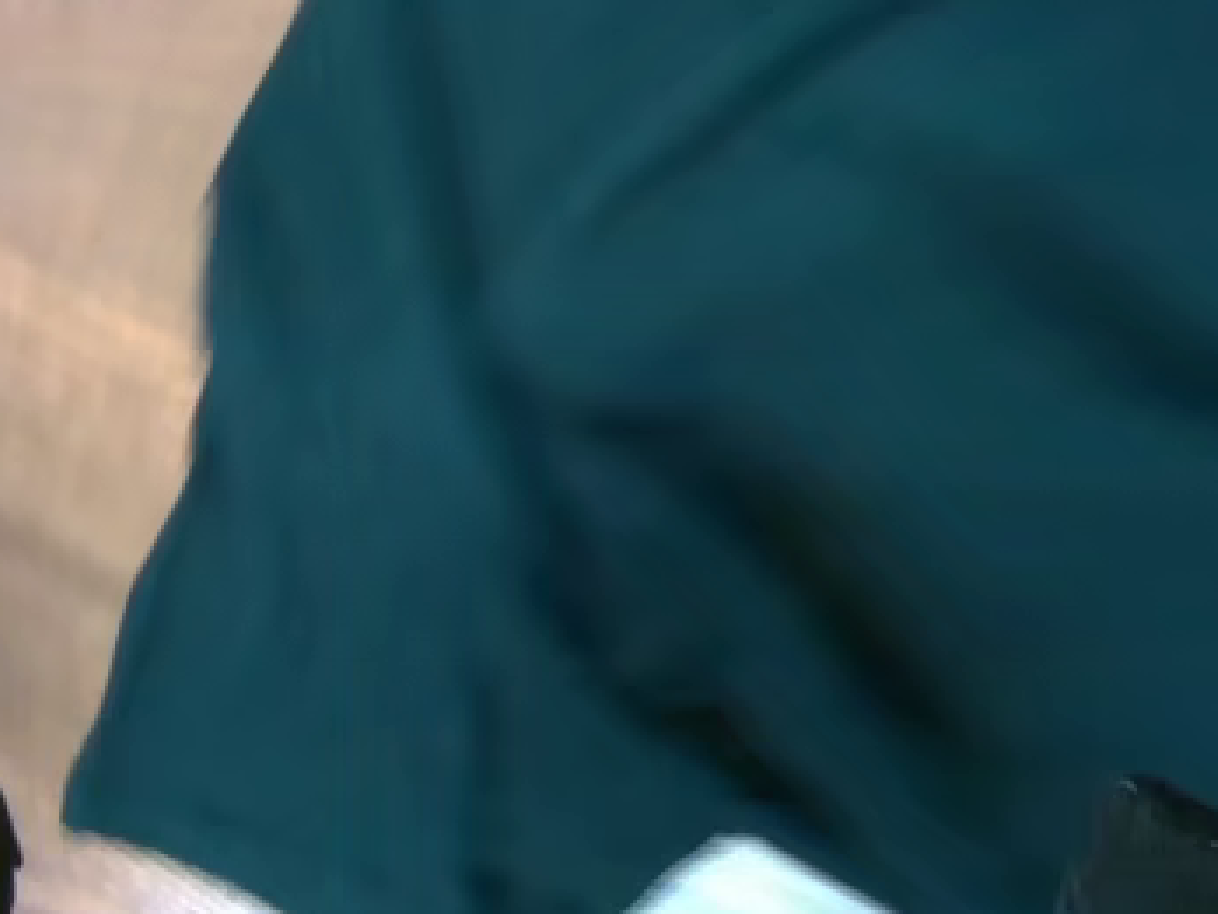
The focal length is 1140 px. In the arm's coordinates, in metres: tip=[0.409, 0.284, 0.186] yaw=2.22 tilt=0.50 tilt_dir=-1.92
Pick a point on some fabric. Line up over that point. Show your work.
Fabric: pixel (911, 407)
Going straight down, the gripper lands at: (762, 552)
Offset right in the picture ≈ 0.034 m
Offset up in the picture ≈ 0.035 m
Picture right, in the arm's axes = (cos(yaw), sin(yaw)) = (cos(2.22), sin(2.22)) = (-0.605, 0.797)
Picture up, in the arm's axes = (-sin(yaw), cos(yaw)) = (-0.797, -0.605)
Move = offset right · picture right + offset up · picture up = 0.034 · (-0.605, 0.797) + 0.035 · (-0.797, -0.605) = (-0.048, 0.006) m
Target = tip + move = (0.409, 0.284) + (-0.048, 0.006) = (0.361, 0.290) m
Distance to move = √((-0.048)² + 0.006²) = 0.048 m
Already lined up (within 0.02 m)? 0.048 ≥ 0.02, so no
